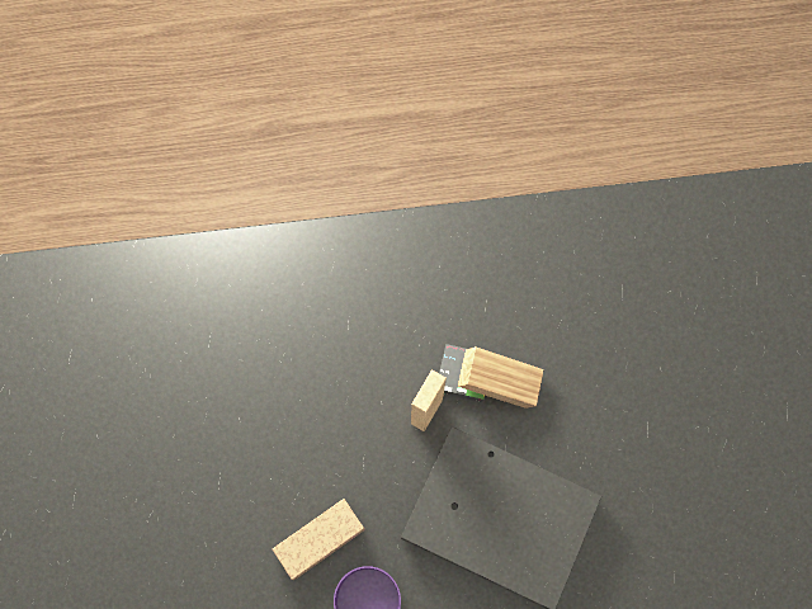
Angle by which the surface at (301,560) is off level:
0°
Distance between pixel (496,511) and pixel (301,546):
8.0 inches
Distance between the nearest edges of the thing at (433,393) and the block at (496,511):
0.9 inches
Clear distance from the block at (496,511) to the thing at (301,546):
1.5 inches
